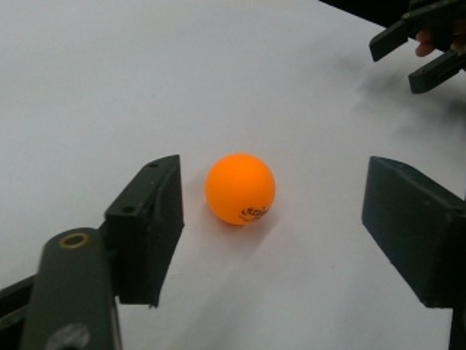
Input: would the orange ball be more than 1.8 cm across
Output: Yes.
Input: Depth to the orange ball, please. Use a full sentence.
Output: The distance from the camera to the orange ball is 16.6 cm.
